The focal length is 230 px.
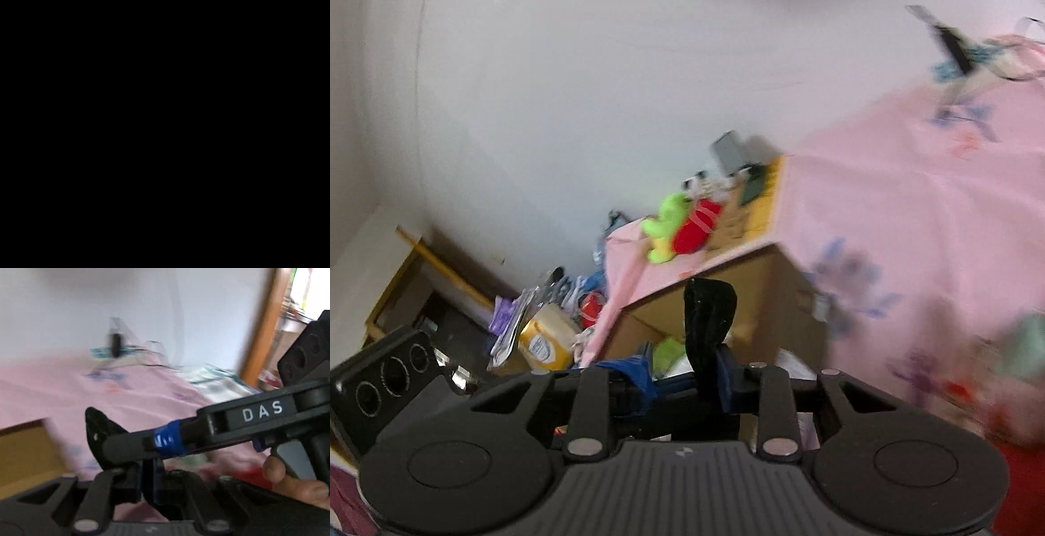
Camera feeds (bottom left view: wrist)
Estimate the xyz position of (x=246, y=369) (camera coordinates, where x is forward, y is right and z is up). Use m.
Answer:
(1.513, 0.578, 0.227)

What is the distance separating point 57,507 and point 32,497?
0.015 metres

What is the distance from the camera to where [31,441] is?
0.272 meters

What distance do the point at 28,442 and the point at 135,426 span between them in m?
0.227

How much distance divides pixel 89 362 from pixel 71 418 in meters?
0.257

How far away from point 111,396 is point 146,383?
0.121m

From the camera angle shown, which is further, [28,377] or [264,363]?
[264,363]

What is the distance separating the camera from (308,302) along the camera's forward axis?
5.929ft

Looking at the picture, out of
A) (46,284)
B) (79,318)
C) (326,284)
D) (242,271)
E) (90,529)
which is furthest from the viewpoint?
(326,284)

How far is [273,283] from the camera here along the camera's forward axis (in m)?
1.186

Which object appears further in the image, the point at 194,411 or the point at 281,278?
the point at 281,278

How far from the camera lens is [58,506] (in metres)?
0.064

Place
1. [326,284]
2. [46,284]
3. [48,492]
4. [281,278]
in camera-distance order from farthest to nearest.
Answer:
[326,284] > [281,278] > [46,284] > [48,492]

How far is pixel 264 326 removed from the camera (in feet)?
4.356

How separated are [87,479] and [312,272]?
2.290 m

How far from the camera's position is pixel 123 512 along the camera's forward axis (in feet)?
0.970

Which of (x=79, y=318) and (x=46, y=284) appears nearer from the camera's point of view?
(x=46, y=284)

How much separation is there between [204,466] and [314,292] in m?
2.360

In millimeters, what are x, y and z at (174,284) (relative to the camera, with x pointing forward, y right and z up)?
(780, 41, 451)

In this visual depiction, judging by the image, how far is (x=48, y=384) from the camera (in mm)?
517

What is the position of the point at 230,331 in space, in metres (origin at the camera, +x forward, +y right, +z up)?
(1.189, 0.369, 0.393)

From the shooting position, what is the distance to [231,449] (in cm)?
44.9

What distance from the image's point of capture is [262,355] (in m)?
1.539
